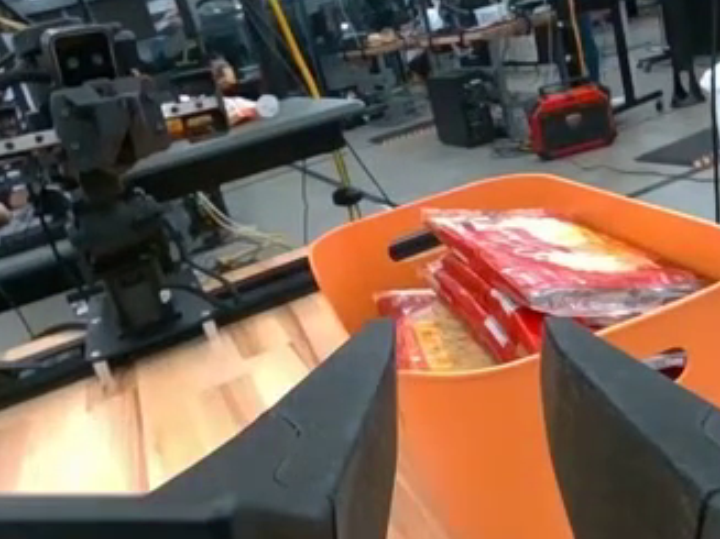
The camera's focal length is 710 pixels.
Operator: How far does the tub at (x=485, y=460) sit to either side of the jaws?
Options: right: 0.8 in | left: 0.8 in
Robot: right: 0.8 in
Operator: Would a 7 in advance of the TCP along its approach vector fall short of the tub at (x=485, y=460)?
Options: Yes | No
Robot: No
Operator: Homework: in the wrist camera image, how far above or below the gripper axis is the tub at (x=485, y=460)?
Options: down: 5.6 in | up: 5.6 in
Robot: down: 5.6 in
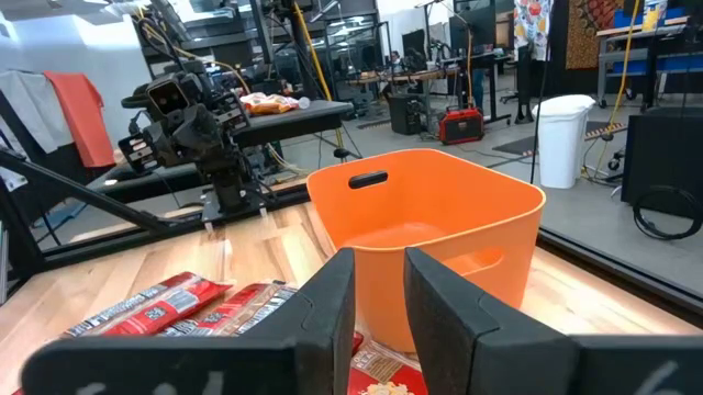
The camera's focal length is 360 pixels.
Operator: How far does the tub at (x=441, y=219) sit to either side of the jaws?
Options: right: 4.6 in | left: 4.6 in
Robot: right: 4.6 in
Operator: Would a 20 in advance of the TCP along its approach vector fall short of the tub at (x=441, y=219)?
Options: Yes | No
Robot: No
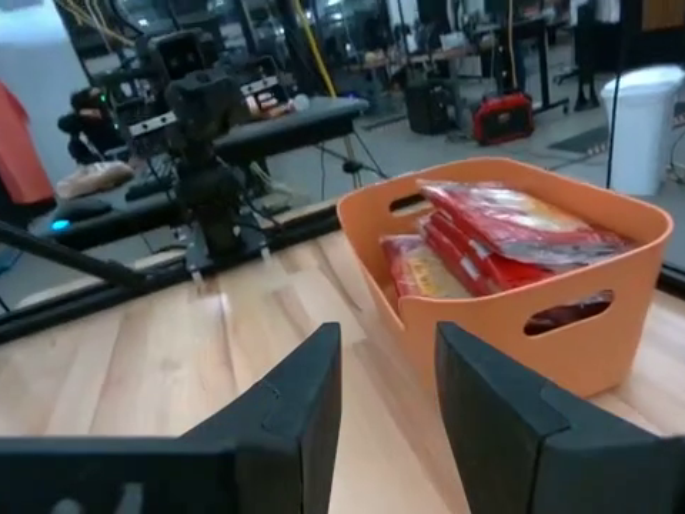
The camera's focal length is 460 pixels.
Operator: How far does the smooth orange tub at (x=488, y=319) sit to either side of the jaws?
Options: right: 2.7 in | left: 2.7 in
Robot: right: 2.7 in
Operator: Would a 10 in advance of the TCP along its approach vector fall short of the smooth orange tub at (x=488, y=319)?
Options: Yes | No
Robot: No
